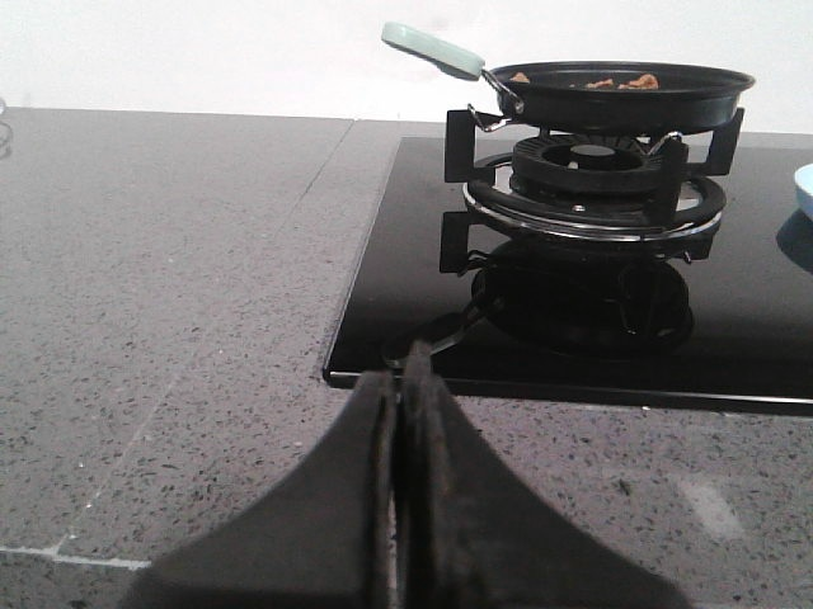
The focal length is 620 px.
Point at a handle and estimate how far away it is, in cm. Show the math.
Position in the image: (459, 62)
Edges: (382, 29), (480, 71)
Size in pixels = √((480 − 382)² + (71 − 29)²) = 107 px
True size ≈ 6.2 cm
Depth = focal length × true size / size in pixels = 620 × 6.2 / 107 = 35.9 cm
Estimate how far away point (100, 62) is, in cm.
70.3
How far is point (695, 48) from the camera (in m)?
0.661
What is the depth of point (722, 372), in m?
0.256
